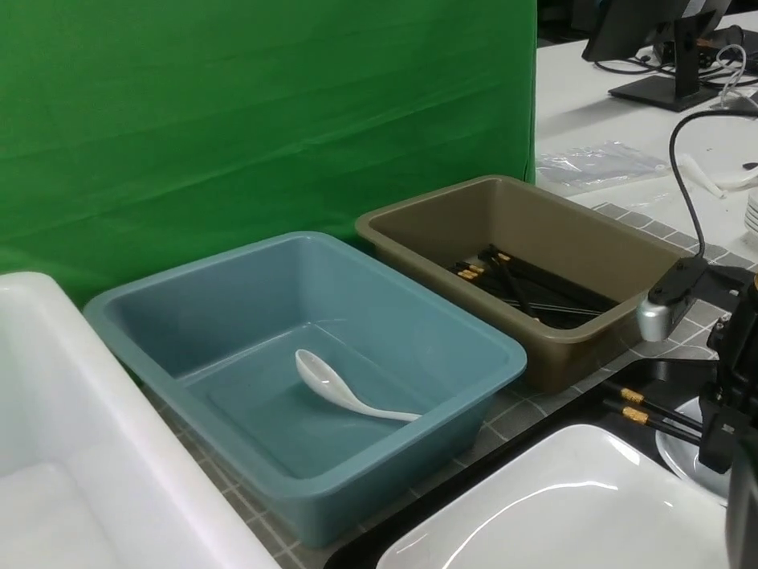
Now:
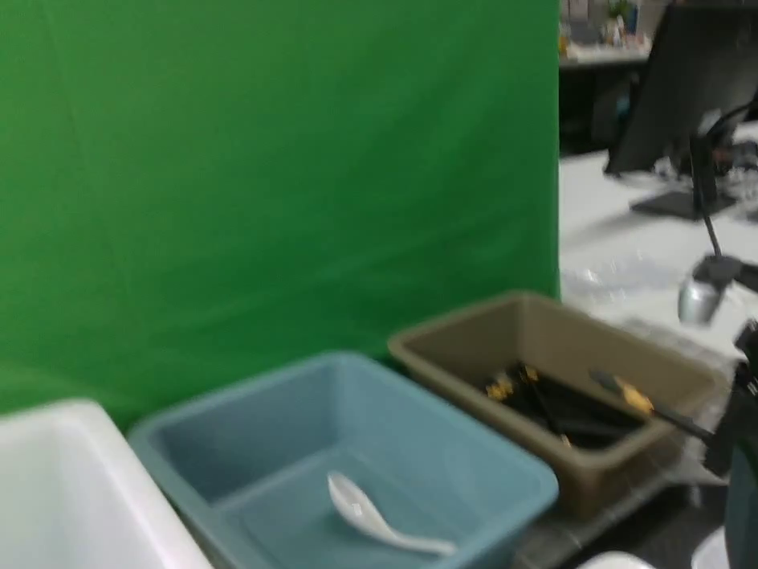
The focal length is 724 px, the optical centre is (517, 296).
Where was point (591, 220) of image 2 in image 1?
[568, 108]
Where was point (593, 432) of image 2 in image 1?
[564, 312]
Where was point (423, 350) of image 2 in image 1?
[392, 231]
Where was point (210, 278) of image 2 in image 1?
[162, 146]
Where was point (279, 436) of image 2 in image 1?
[244, 314]
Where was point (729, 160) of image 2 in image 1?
[713, 51]
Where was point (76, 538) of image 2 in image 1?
[36, 407]
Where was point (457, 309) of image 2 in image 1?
[426, 189]
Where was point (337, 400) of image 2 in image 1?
[303, 279]
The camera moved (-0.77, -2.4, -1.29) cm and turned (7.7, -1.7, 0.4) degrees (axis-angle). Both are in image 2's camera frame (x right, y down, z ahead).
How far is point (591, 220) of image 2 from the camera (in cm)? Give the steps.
Same point in image 1: (568, 108)
Lens distortion: small
With the camera's turn undone = (568, 108) rotated by (-7.7, 1.7, -0.4) degrees = (587, 208)
Parallax in y = 208 − 220 = -12 px
Pixels from centre = 208 − 296 = -88 px
Depth = (focal length × move down − pixels from centre × move ahead) / parallax = (724 × (-2.4) − (-88) × (-1.29)) / (-12) = (-1737.6 − 113.52) / (-12) = -1851.12 / (-12) = 154.3 cm
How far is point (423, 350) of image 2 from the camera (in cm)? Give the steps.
Same point in image 1: (392, 231)
Lens distortion: small
With the camera's turn undone = (392, 231) rotated by (-7.7, 1.7, -0.4) degrees = (414, 329)
Parallax in y = 329 − 350 = -21 px
Pixels from centre = 329 − 296 = 33 px
Depth = (focal length × move down − pixels from centre × move ahead) / parallax = (724 × (-2.4) − 33 × (-1.29)) / (-21) = (-1737.6 − (-42.57)) / (-21) = -1695.03 / (-21) = 80.7 cm
